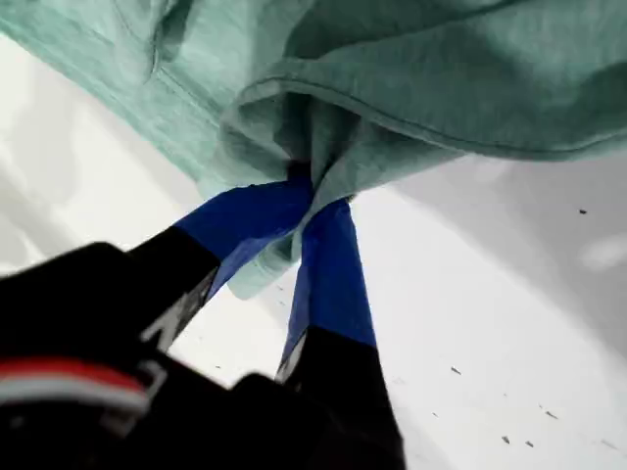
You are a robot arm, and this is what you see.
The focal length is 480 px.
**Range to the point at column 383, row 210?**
16.8 centimeters

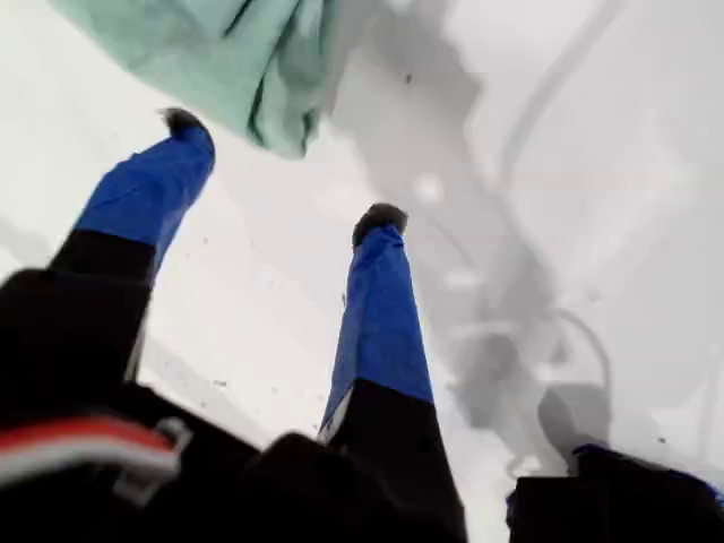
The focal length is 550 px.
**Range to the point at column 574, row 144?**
22.8 centimeters

